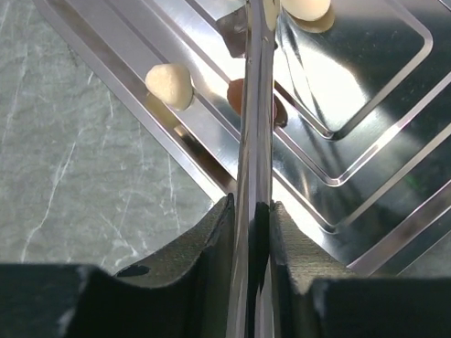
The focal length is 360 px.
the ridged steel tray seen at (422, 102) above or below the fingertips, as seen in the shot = above
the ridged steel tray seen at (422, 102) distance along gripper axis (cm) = 9.0
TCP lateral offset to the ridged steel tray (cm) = right by 10.0
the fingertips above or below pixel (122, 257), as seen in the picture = above
